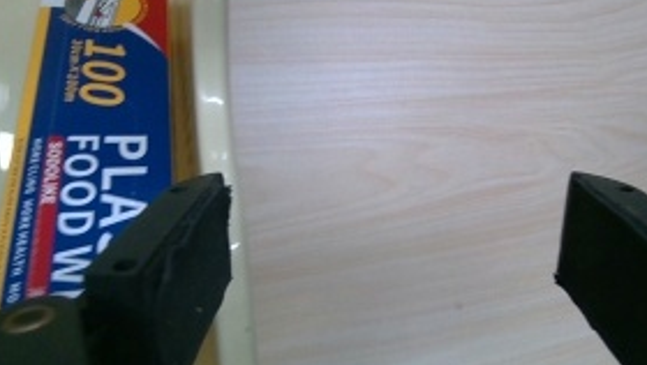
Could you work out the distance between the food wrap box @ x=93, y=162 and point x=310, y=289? Approx. 16.3cm.
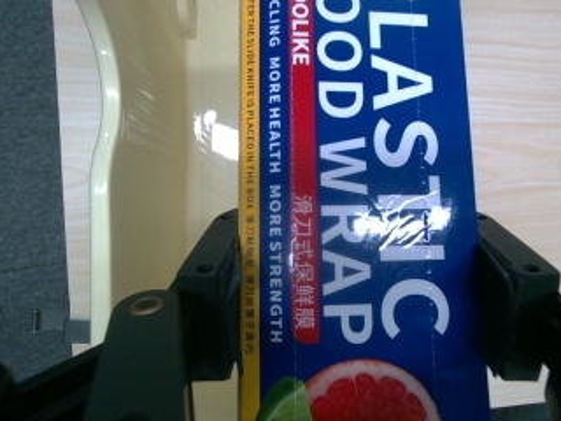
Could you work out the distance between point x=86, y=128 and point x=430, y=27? Approx. 32.1cm.
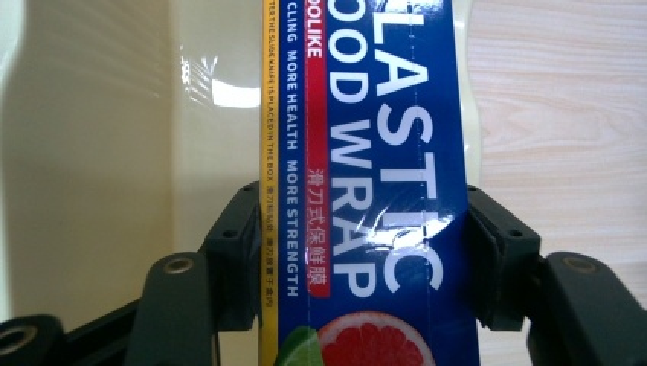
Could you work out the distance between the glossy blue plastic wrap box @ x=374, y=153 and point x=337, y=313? Approx. 4.2cm.
